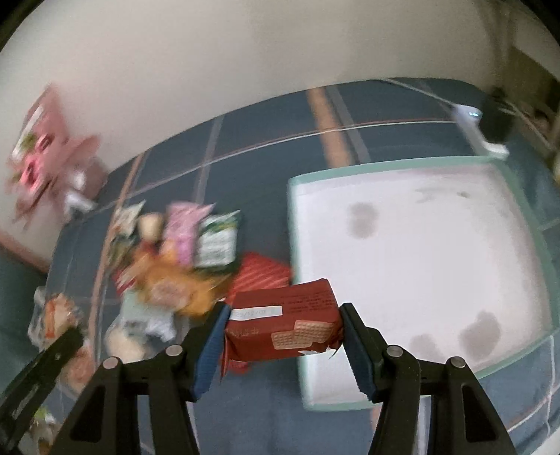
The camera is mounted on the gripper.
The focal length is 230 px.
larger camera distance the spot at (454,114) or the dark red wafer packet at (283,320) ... The spot at (454,114)
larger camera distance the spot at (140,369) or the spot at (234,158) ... The spot at (234,158)
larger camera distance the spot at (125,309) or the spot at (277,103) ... The spot at (277,103)
